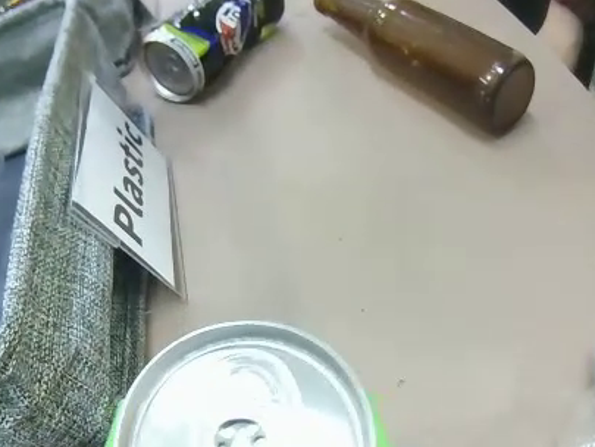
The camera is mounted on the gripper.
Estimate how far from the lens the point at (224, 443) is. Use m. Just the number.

0.094

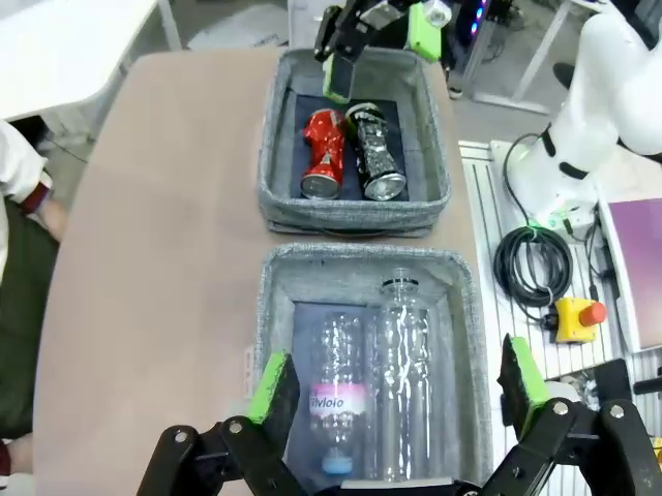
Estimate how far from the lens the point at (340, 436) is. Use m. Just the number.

0.366

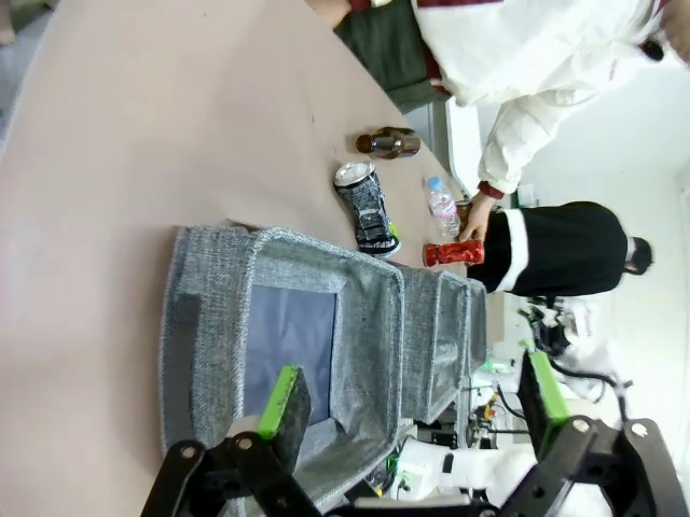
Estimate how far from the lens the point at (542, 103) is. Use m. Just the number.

0.710

